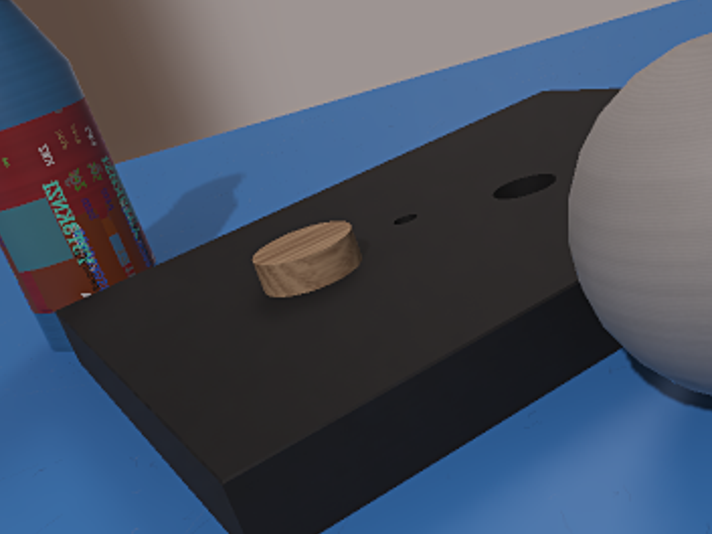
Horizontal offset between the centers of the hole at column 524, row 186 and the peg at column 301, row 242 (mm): 65
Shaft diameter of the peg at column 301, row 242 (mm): 28
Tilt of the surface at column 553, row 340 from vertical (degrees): 0
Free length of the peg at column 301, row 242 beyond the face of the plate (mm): 9
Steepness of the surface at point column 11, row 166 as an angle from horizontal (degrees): 90
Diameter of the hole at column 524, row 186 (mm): 18
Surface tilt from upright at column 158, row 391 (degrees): 90
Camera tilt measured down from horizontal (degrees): 18
